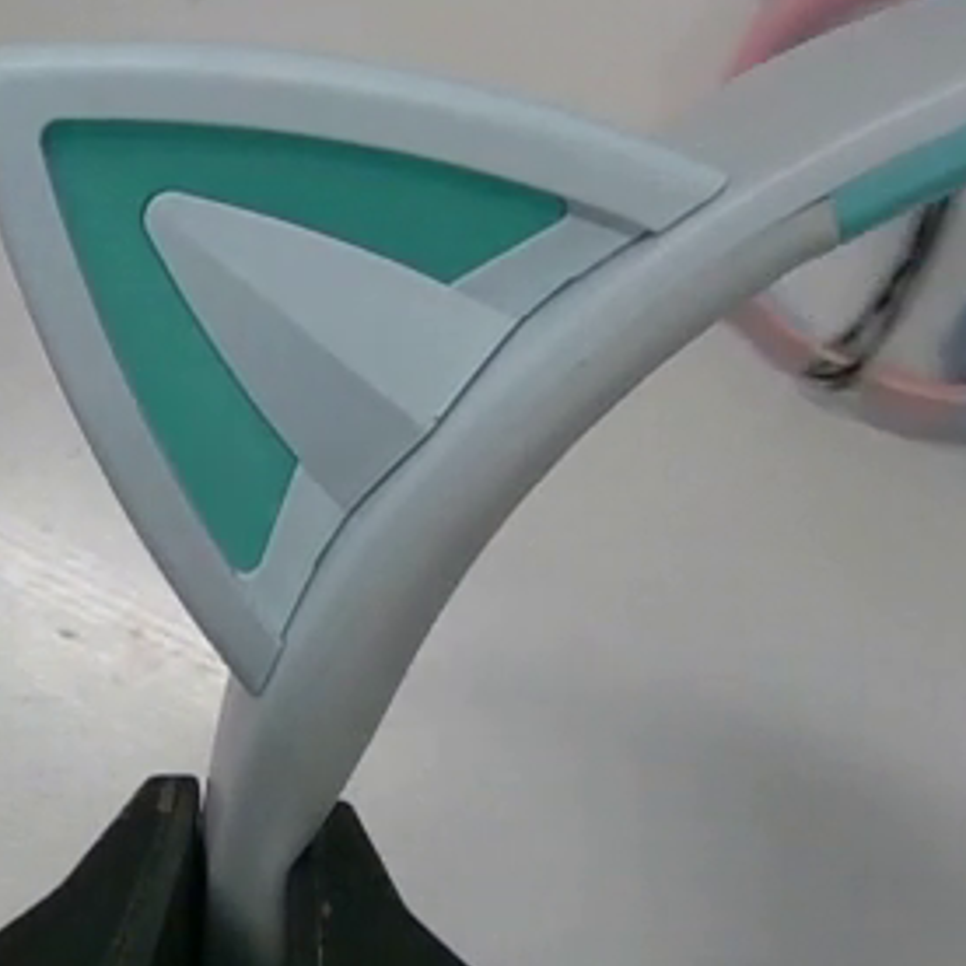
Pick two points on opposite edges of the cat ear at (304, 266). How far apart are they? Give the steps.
Physical size ≈ 3.7 cm
Edges: (68, 51), (453, 403)
Apparent size = √((453 − 68)² + (403 − 51)²) = 522 px
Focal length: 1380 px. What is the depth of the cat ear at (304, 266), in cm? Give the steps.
Distance = focal length × physical size ÷ apparent size = 1380 × 3.7 ÷ 522 = 9.8 cm
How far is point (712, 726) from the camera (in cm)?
51.2
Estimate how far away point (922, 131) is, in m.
0.095
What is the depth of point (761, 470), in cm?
52.2
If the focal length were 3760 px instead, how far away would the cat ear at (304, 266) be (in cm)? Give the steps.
Distance = focal length × physical size ÷ apparent size = 3760 × 3.7 ÷ 522 = 26.7 cm
